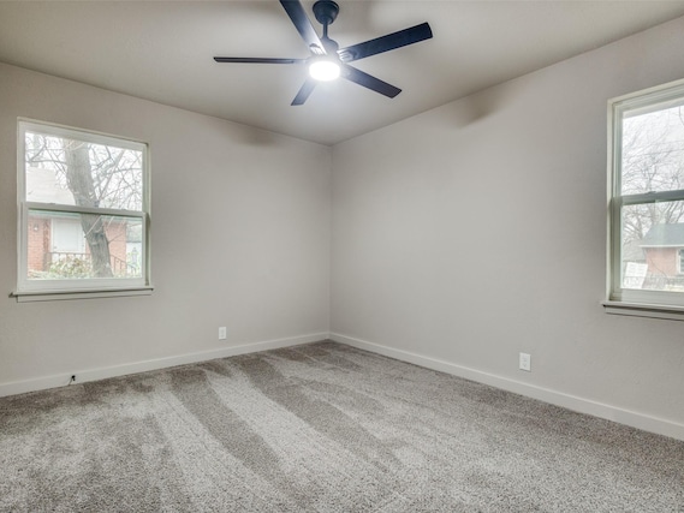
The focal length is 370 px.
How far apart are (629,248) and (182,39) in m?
3.32

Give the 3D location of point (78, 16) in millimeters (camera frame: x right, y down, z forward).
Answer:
(-1606, -1465, 2239)

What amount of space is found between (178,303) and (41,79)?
2.15m

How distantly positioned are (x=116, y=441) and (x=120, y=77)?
2.71 metres

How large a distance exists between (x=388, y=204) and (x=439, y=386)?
1.92m

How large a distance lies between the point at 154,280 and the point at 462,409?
2.88 metres

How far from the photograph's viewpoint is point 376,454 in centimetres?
206

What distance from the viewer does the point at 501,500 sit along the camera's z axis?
67.2 inches

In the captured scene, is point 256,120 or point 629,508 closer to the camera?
point 629,508

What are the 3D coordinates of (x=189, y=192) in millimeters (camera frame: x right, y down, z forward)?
(-1523, -634, 3680)

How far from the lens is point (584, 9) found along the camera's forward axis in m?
2.20

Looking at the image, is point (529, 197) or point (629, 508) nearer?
point (629, 508)

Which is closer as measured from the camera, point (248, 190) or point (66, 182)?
point (66, 182)

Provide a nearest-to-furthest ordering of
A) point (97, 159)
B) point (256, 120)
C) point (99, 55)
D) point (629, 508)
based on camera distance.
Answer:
point (629, 508) → point (99, 55) → point (97, 159) → point (256, 120)

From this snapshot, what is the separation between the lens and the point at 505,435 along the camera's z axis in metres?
2.31

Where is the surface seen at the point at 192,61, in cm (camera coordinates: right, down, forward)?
(-111, -144, 274)

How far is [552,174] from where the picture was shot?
2.84 metres

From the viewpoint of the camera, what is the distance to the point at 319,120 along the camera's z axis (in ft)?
12.9

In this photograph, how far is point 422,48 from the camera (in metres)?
2.59

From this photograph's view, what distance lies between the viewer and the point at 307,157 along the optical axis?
464cm

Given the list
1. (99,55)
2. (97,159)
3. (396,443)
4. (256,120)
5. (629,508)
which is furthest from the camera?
(256,120)

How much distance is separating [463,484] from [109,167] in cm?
360

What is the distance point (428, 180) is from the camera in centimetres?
369
